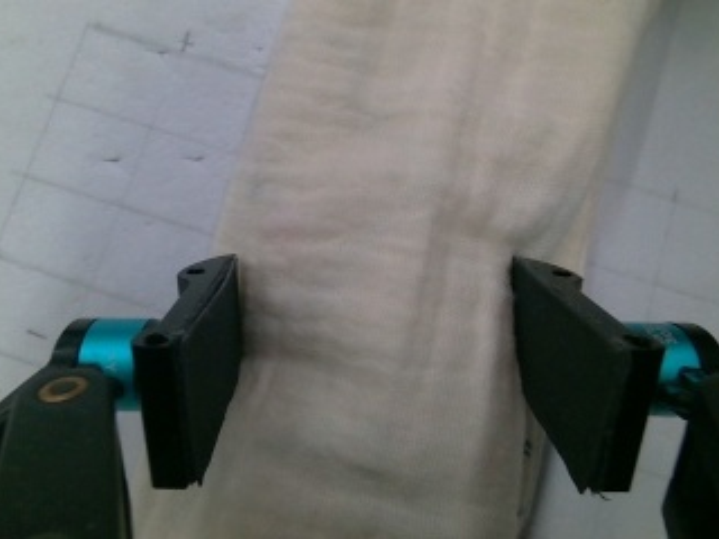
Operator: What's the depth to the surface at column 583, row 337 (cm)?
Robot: 7.1 cm
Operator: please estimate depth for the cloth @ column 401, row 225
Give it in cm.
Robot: 8.9 cm
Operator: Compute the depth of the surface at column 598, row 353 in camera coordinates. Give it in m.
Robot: 0.068 m
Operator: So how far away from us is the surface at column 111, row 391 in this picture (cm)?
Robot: 6.1 cm
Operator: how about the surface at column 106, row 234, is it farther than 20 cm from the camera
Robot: No
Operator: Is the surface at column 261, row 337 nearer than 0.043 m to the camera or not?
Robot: No
